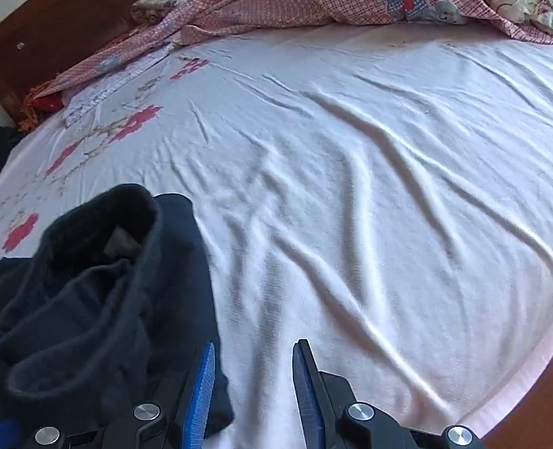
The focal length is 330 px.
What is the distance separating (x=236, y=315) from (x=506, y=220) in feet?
0.710

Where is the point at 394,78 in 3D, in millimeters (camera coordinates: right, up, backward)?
(149, 186, -374)

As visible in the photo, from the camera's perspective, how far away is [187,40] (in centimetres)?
88.7

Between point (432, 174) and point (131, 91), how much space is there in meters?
0.781

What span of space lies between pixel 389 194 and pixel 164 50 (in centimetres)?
95.2

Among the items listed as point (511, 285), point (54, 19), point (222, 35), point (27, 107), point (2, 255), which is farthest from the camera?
point (54, 19)

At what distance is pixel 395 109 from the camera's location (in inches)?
12.95

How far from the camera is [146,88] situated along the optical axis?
2.371 feet

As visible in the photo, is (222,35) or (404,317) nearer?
(404,317)

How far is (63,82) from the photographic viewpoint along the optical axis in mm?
1078

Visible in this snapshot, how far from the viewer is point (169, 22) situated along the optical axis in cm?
96.6

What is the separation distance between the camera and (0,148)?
3.710ft

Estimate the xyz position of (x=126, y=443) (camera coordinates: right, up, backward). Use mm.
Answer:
(-33, -48, -57)

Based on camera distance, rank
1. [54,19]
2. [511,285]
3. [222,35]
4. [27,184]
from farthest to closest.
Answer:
[54,19] > [222,35] > [27,184] > [511,285]

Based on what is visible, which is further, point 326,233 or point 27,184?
point 27,184

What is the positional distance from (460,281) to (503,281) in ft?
0.115

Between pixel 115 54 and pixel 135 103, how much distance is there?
0.598 meters

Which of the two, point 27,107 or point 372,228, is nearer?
point 372,228

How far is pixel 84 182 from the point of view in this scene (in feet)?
1.551

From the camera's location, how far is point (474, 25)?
1.449 ft

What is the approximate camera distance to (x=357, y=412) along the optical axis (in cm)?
7.3

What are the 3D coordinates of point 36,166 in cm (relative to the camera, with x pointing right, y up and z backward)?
(-62.9, 17.9, -71.0)

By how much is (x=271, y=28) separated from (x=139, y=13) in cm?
100.1
